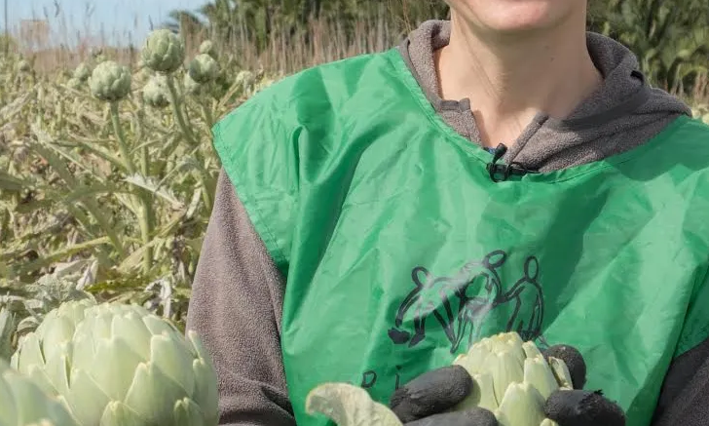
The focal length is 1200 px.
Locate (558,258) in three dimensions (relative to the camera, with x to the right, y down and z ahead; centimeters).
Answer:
(19, 4, 110)

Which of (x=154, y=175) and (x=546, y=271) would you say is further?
(x=154, y=175)

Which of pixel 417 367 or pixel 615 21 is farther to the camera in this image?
pixel 615 21

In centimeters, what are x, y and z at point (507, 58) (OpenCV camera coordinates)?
(15, -15, 117)

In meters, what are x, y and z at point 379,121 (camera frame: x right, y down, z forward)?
(0.02, -0.09, 1.17)

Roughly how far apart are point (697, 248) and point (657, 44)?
8292 millimetres

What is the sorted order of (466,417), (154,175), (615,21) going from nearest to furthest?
(466,417), (154,175), (615,21)

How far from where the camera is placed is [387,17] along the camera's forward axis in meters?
7.59

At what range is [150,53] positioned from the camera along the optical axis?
73.8 inches

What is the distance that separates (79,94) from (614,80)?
4.43 feet

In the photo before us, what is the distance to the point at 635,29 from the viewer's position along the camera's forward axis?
29.1 feet

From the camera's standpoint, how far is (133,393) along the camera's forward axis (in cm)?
57

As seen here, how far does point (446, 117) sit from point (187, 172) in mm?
572

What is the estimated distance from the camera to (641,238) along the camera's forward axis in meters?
1.11

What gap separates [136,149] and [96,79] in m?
0.17

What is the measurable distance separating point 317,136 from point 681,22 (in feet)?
27.9

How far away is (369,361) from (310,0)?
27.8 ft

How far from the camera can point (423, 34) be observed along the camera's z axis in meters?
1.29

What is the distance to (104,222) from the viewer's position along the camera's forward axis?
1.62 meters

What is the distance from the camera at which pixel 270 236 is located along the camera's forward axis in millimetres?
1130

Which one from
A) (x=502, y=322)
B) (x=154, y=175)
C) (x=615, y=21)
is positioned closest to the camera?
(x=502, y=322)

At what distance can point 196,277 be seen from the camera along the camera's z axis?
46.5 inches

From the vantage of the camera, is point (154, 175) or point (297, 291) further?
point (154, 175)
